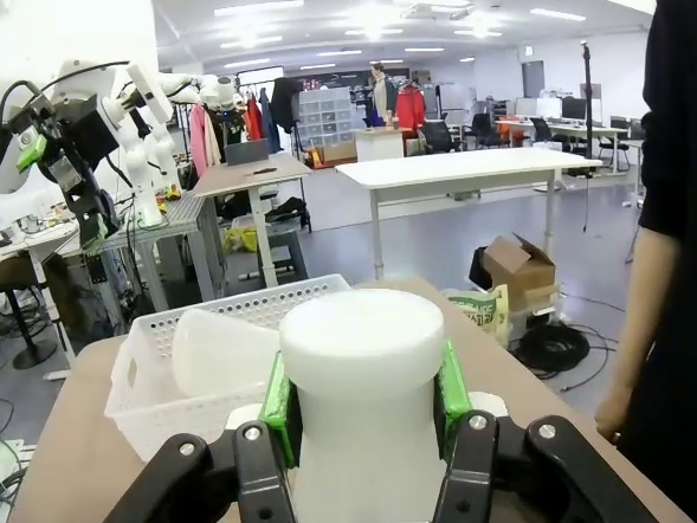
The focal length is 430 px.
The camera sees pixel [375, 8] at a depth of 4.70 metres.
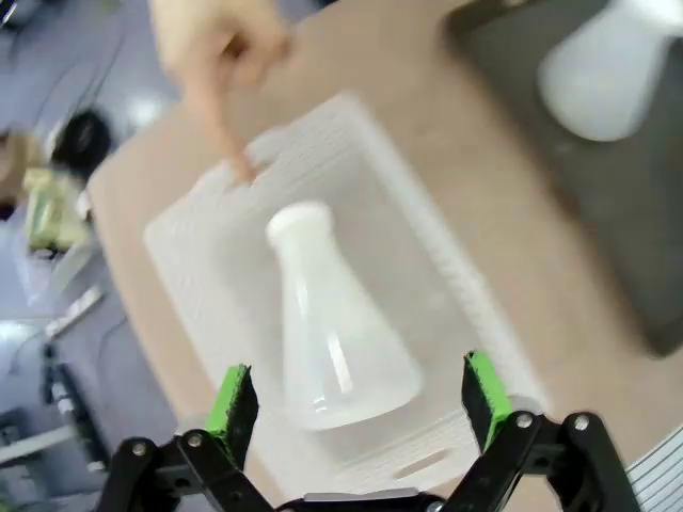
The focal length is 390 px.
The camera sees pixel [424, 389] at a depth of 0.33 metres.
